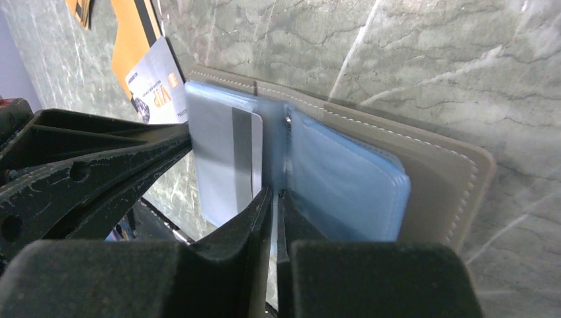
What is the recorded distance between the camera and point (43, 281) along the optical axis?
3.0 centimetres

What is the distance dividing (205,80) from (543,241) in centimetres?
16.6

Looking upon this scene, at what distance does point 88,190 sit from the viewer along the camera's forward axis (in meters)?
0.118

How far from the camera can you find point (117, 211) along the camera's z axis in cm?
13.4

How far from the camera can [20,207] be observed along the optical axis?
0.089 m

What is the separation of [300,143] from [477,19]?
72 millimetres

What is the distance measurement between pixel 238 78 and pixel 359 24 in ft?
0.232

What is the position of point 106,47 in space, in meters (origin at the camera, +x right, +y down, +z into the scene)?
(-0.154, -0.095, 0.245)

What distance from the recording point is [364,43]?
10.1 centimetres

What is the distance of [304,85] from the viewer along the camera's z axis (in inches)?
4.87

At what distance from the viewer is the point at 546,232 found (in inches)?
3.35

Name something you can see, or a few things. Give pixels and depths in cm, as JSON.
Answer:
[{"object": "silver VIP card", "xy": [158, 93], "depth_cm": 21.0}]

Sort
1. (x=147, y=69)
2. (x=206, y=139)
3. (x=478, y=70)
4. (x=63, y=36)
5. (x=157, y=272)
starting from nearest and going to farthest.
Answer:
(x=157, y=272), (x=478, y=70), (x=206, y=139), (x=147, y=69), (x=63, y=36)

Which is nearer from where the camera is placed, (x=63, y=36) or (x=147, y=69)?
(x=147, y=69)

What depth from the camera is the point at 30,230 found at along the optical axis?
0.304 ft

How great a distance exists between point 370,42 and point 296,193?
7.2 cm

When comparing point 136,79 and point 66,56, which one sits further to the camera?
point 66,56

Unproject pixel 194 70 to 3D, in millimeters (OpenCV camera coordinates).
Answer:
(-55, -52, 172)
